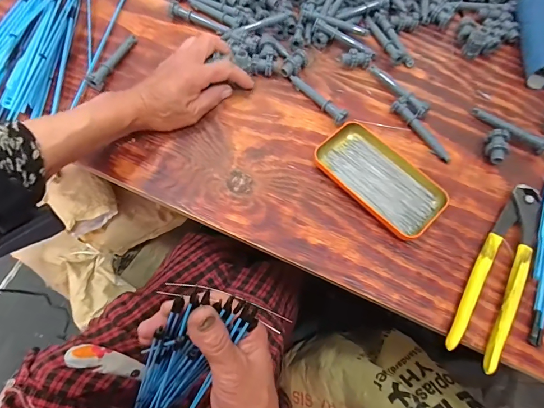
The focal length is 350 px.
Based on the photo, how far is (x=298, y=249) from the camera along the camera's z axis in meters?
0.362

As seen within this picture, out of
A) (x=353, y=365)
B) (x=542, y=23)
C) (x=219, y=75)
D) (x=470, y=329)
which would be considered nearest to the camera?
(x=470, y=329)

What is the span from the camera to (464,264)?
0.364 meters

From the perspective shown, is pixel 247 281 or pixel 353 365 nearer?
pixel 247 281

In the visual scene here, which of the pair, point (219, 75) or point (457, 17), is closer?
point (219, 75)

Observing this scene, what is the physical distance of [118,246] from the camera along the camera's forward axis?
775mm

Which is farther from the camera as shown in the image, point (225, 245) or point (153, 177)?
point (225, 245)

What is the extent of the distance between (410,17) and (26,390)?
0.694 m

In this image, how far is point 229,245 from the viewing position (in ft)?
2.094

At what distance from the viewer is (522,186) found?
0.394m

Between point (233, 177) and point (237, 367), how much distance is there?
0.668 feet

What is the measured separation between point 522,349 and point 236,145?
360mm

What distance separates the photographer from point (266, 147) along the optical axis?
0.413 m

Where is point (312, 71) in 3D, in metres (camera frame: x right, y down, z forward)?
(0.055, -0.178, 0.465)

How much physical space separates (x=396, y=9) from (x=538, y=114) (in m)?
0.240

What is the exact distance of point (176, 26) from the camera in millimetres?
501

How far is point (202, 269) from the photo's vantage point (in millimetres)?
570

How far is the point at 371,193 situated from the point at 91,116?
0.993 feet

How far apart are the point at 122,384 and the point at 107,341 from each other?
65 millimetres

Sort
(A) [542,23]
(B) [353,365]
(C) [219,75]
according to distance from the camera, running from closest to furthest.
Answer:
(C) [219,75]
(A) [542,23]
(B) [353,365]

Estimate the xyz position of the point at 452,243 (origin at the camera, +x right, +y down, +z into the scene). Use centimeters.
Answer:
(19.5, 4.3, 37.3)

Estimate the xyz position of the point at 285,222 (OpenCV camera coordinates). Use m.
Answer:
(0.014, 0.020, 0.373)

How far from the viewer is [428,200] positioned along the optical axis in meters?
0.387
